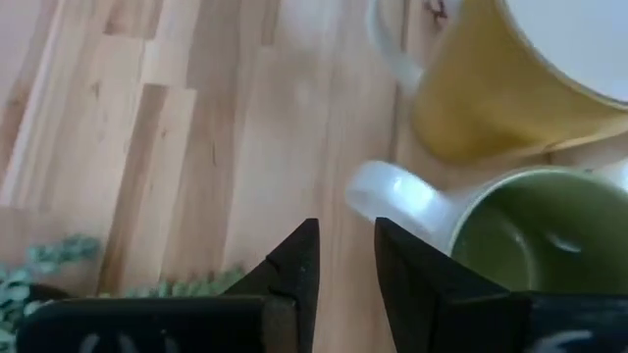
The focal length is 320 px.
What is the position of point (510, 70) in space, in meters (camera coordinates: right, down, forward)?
(0.066, -0.037, 0.109)

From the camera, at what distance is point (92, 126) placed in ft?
0.828

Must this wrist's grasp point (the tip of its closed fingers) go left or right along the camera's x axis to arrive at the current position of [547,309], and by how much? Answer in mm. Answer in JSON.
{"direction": "right", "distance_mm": 16}

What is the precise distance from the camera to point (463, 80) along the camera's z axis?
0.454 feet

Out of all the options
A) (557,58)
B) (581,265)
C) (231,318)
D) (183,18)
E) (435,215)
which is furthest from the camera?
(183,18)

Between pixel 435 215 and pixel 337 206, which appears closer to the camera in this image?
pixel 435 215

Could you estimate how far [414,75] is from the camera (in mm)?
222

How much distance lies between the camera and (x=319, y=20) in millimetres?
277

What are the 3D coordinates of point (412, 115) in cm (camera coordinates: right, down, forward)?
(6.4, -4.3, 21.9)

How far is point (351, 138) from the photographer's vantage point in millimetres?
259

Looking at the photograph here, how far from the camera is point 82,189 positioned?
243 mm

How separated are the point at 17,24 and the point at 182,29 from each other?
0.136 meters

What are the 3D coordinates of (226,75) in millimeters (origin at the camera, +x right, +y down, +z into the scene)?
(-78, -85, 265)

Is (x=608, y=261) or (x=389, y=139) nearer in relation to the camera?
(x=608, y=261)

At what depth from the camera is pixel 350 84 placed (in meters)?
0.267

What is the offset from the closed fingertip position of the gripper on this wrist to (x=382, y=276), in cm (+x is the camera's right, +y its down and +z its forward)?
(0.8, 1.1, -1.5)

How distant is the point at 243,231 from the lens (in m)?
0.242

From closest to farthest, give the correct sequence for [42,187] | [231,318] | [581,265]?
[231,318] < [581,265] < [42,187]

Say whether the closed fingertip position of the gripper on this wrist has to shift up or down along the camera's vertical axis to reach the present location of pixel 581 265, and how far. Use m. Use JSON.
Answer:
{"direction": "down", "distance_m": 0.024}

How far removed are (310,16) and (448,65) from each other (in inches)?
6.80

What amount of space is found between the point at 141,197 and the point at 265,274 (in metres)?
0.218

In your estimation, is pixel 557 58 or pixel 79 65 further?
pixel 79 65

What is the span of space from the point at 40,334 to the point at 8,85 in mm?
325

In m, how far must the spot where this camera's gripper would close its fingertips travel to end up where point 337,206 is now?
0.140

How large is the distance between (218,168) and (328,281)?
0.400ft

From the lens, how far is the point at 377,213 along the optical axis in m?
0.136

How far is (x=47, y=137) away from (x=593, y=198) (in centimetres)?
35.4
